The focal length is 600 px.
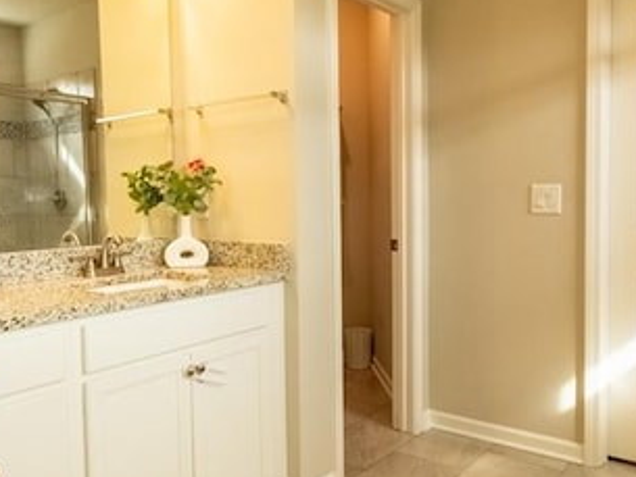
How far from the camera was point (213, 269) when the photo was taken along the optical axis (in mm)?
2285

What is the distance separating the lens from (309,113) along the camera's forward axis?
2.20 meters

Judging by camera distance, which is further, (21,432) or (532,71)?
(532,71)

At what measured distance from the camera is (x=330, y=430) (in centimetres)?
233

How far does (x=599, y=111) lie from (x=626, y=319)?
2.82 feet

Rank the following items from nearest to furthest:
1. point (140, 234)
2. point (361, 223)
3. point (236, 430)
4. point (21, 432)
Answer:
point (21, 432) < point (236, 430) < point (140, 234) < point (361, 223)

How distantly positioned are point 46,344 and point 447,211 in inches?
74.1

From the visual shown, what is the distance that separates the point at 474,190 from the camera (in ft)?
8.95

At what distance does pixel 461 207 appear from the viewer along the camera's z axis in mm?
2773

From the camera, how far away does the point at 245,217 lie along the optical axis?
7.54 ft

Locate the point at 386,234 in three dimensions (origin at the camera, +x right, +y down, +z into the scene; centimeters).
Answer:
(45, -3, 387)

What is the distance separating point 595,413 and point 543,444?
11.5 inches

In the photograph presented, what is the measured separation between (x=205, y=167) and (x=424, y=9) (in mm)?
1320

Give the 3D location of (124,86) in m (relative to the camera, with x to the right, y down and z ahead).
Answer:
(-0.75, -0.60, 2.37)

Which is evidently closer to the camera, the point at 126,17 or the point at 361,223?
the point at 126,17

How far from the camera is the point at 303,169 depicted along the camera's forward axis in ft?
7.14

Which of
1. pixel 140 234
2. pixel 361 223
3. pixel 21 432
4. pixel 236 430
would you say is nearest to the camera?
pixel 21 432

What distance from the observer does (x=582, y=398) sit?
248cm

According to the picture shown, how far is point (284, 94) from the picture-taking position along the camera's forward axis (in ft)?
6.98

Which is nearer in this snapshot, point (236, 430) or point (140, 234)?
point (236, 430)

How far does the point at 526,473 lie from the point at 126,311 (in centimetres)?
177

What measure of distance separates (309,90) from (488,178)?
978 mm

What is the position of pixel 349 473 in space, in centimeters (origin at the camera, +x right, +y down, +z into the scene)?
(13, 98, 249)
